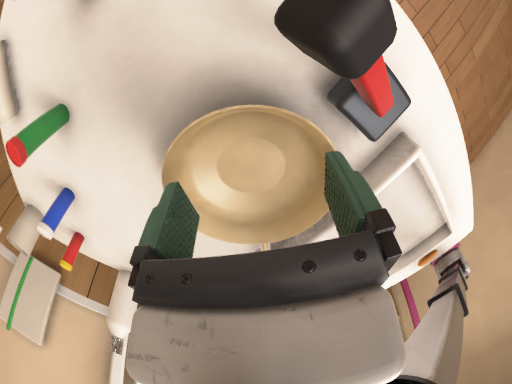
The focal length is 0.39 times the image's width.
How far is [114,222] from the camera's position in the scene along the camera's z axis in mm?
255

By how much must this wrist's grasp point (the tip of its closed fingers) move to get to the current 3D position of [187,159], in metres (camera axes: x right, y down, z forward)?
(-0.059, -0.026, 0.034)

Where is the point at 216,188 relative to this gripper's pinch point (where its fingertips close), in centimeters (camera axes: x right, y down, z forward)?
(-4.0, -0.1, 6.9)

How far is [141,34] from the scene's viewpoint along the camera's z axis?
101mm

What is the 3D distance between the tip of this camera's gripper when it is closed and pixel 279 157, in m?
0.063

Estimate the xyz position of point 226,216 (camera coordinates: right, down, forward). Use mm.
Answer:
(-33, 27, 216)

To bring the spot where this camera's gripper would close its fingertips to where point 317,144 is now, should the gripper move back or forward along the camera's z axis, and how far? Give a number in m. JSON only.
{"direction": "forward", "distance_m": 0.019}

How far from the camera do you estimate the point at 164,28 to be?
0.333 ft

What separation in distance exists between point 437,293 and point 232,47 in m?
0.605

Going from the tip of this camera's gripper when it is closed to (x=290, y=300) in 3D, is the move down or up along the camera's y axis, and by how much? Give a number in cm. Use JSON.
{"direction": "down", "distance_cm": 3.5}

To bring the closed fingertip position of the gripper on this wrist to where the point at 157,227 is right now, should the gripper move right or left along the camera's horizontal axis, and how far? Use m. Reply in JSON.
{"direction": "left", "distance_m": 0.052}

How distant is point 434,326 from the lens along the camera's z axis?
0.422 ft

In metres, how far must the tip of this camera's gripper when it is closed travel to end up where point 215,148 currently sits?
0.063

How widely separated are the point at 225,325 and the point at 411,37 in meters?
0.236

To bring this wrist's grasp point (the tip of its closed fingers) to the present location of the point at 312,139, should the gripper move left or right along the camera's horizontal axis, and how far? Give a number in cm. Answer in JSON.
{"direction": "right", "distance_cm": 4.6}

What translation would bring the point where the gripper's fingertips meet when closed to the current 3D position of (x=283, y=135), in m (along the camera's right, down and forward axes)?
(0.024, -0.045, 0.030)

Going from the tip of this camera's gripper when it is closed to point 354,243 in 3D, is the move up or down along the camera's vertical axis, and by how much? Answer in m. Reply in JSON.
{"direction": "down", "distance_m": 0.020}

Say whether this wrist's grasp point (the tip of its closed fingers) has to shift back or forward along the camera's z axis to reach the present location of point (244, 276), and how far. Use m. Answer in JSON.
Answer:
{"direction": "back", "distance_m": 0.070}

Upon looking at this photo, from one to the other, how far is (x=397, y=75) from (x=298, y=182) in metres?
0.148

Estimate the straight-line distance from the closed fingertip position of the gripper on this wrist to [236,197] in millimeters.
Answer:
83
